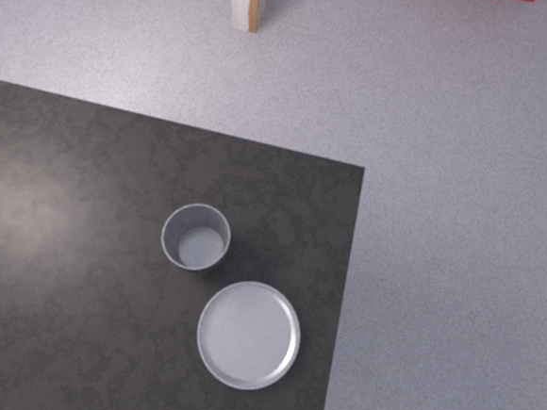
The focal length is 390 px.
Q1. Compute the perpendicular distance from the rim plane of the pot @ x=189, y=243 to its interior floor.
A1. approx. 3 inches

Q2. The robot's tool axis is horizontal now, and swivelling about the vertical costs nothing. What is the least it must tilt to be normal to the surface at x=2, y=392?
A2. approx. 90 deg

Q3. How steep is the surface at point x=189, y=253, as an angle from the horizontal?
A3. approx. 0 deg

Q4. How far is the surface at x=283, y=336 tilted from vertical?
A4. approx. 90 deg

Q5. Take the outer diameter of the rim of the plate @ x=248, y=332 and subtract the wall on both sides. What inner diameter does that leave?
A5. approx. 7 inches

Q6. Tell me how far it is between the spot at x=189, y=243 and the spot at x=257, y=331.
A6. approx. 8 inches

